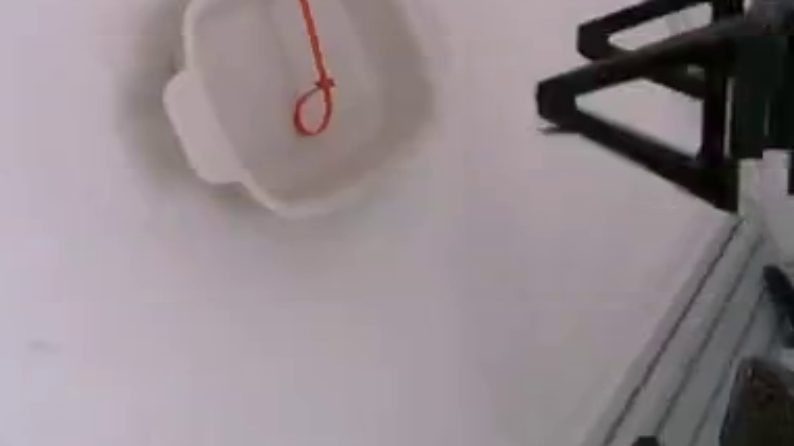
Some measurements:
I need to line up with the white dish near column 207, row 134. How far sideways, in metres? A rough figure will do.
0.07 meters left.

how far do the fingers have to go forward to get to the white dish near column 207, row 134
Use metres. A rough figure will do.
Approx. 0.29 meters.

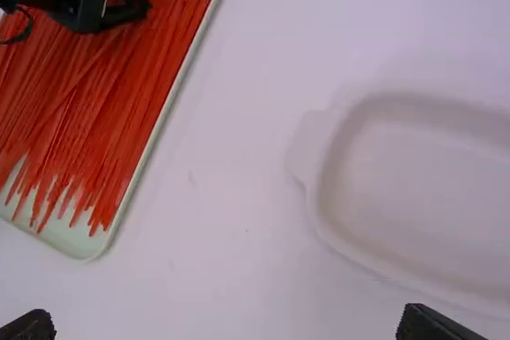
I need to line up with the shallow white dish near column 416, row 192. How far sideways, in metres? A rough figure will do.
0.16 meters right.

how far do the fingers have to go forward to get to the shallow white dish near column 416, row 192
Use metres. A rough figure will do.
Approx. 0.20 meters.

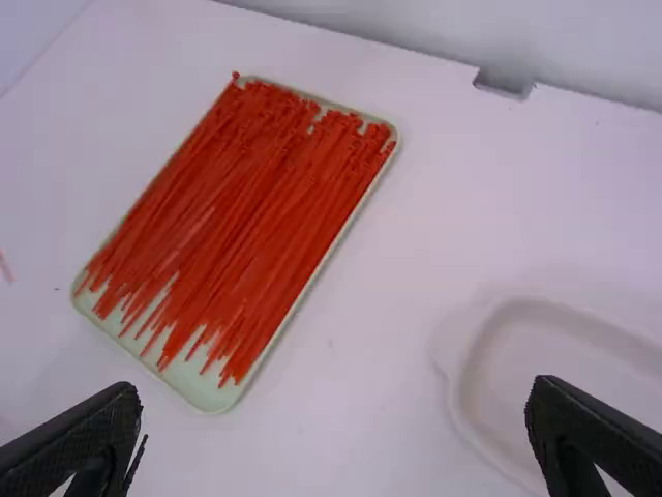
I need to line up with the shallow white dish near column 565, row 357. How far sideways, in metres? A rough figure will do.
0.20 meters right.

how far do the fingers have to go forward to get to the shallow white dish near column 565, row 357
Use metres. A rough figure will do.
Approx. 0.20 meters.

